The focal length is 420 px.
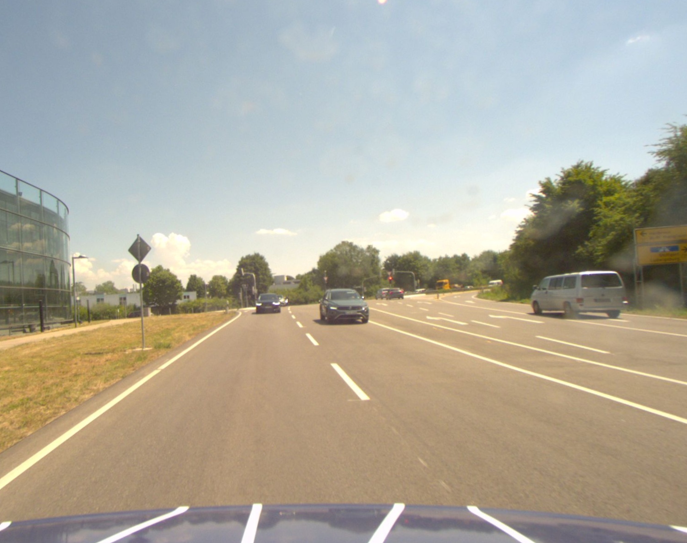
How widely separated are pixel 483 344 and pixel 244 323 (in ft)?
41.5

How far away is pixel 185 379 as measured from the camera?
25.1 ft

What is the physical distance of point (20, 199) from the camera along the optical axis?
71.9ft

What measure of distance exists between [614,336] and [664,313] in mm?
9118

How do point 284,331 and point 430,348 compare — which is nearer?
point 430,348

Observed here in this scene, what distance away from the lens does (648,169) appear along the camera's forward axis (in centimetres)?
3236

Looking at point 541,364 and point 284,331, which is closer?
point 541,364

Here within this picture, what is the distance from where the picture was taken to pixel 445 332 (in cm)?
1516

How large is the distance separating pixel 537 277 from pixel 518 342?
41.7 meters

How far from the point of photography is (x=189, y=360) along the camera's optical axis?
32.3 ft

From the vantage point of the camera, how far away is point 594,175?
3961 cm

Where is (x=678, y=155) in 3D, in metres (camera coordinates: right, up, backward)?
(17.90, 6.26, -28.38)

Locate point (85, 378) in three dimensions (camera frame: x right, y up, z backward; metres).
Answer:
(-5.63, -2.32, -8.01)

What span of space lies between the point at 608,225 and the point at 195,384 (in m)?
30.9

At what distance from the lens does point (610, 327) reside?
16092 mm

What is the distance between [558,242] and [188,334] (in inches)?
1452

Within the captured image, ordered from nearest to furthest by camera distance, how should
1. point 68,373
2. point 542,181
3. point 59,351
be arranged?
point 68,373, point 59,351, point 542,181

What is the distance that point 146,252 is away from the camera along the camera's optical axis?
455 inches

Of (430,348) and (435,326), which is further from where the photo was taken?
(435,326)

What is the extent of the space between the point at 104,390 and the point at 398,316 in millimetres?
17755

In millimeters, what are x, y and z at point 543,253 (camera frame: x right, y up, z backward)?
(18391, 1464, -46048)

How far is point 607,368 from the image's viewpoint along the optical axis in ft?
29.5

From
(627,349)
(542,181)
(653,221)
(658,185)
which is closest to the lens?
(627,349)
